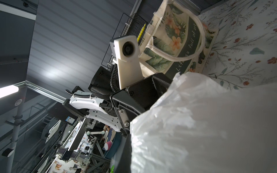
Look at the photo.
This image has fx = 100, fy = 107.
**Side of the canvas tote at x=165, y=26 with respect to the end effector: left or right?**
Going by the photo, right.

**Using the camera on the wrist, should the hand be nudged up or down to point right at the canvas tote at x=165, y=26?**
Shift up.

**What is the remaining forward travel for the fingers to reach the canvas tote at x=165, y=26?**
It's 27.0 cm.

